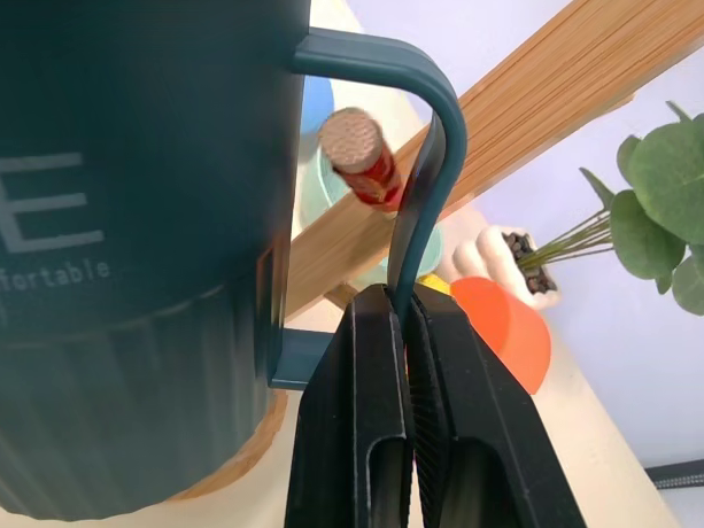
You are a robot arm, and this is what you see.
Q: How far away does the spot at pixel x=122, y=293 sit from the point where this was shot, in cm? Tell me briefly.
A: In this image, the depth of the spot at pixel x=122, y=293 is roughly 6.4 cm.
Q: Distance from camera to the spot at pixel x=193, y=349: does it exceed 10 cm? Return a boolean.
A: False
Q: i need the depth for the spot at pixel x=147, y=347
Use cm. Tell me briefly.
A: Measured from the camera, the spot at pixel x=147, y=347 is 7.2 cm away.
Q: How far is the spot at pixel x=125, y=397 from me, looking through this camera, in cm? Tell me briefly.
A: From where the picture was taken, the spot at pixel x=125, y=397 is about 7.5 cm away.
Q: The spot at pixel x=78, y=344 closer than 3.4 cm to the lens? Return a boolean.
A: False
